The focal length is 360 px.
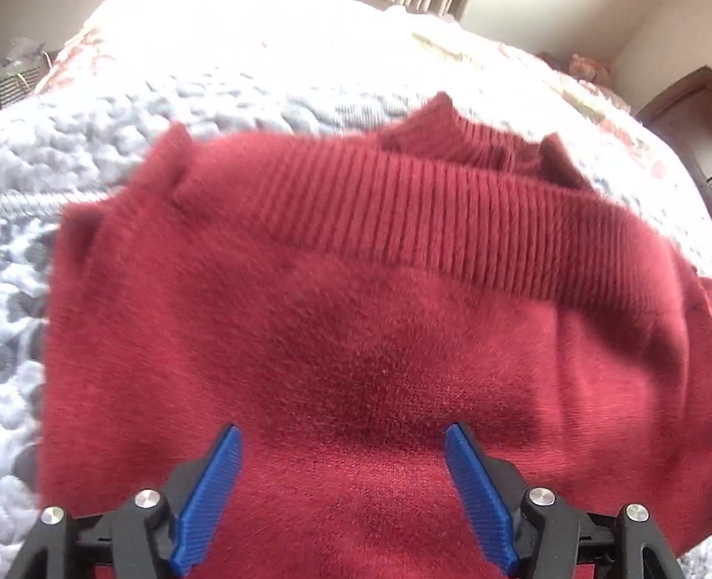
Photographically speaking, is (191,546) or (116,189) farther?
(116,189)

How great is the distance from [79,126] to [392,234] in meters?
0.236

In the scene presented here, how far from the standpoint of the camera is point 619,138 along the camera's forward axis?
0.794 m

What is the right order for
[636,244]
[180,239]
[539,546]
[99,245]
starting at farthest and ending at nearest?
1. [636,244]
2. [180,239]
3. [99,245]
4. [539,546]

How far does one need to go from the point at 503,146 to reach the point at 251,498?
23.6 centimetres

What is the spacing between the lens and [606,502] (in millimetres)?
153

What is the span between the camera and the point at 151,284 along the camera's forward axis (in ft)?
0.501

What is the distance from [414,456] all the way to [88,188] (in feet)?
0.817

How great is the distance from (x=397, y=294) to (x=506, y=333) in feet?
0.209

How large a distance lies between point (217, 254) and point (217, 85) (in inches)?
6.03

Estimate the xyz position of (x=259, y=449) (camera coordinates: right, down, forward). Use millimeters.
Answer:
(-42, 69, 139)

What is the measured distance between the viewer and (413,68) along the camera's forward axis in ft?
2.320

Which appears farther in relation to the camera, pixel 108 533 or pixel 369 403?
pixel 369 403

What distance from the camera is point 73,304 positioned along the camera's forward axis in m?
0.139

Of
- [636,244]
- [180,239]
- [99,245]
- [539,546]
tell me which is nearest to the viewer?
[539,546]

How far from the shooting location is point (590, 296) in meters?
0.184

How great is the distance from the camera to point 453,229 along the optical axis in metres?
0.177

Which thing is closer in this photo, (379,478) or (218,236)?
(379,478)

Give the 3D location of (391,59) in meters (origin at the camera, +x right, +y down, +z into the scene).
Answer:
(0.087, -0.541, 0.705)

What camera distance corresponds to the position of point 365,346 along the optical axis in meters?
0.164

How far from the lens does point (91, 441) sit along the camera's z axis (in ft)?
0.374

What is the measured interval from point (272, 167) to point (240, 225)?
38 millimetres

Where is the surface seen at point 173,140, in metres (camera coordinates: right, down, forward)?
(-0.100, -0.087, 0.168)
